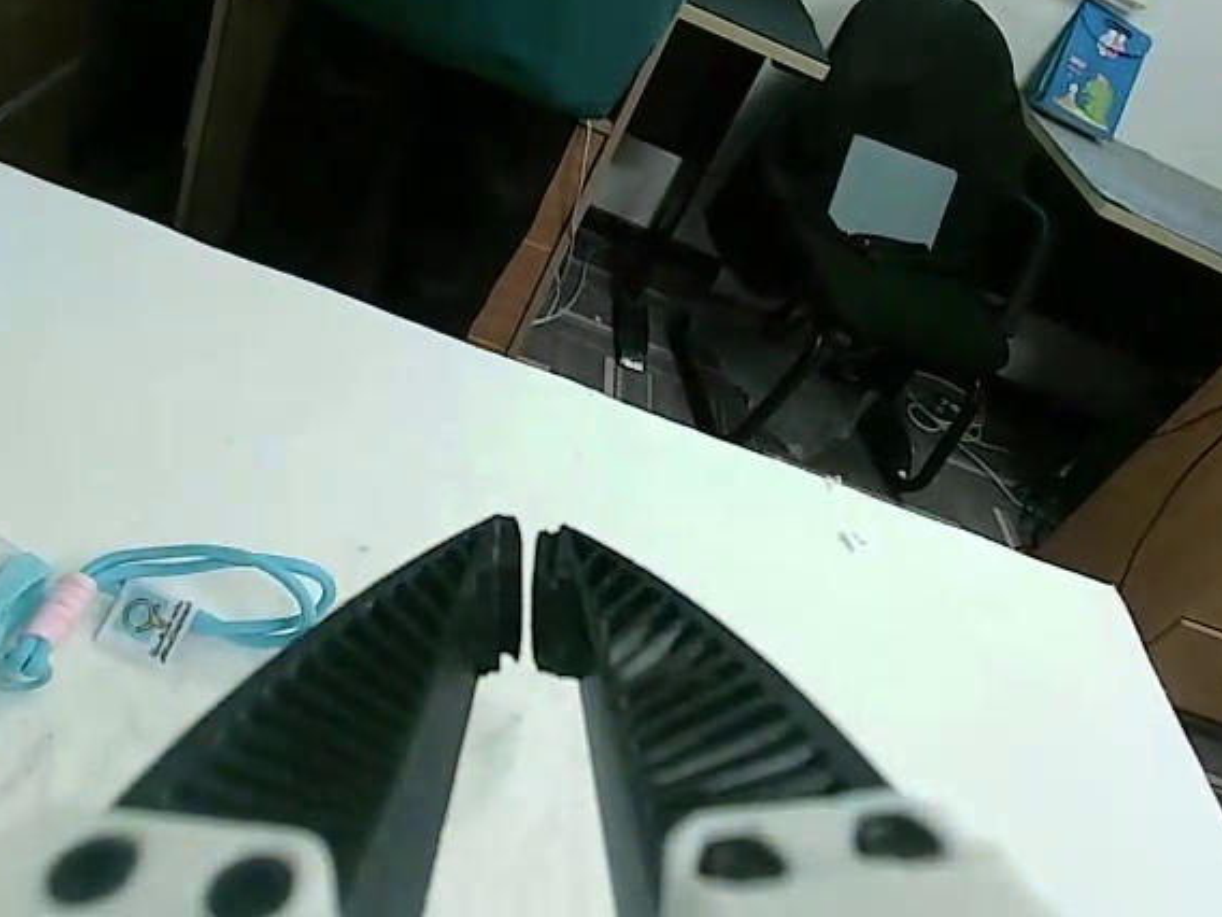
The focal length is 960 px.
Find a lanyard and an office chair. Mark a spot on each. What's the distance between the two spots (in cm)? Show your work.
Lanyard: at (235, 629), depth ≈ 39.5 cm
Office chair: at (921, 67), depth ≈ 224.1 cm
Difference in the image plane ≈ 126.3 cm
Depth difference = 224.1 - 39.5 = 184.6 cm
Straight-line distance = √(difference in the image plane² + depth difference²) = √(126.3² + 184.6²) = 223.7 cm
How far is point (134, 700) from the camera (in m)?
0.356
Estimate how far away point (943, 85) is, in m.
2.265
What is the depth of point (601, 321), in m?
2.415
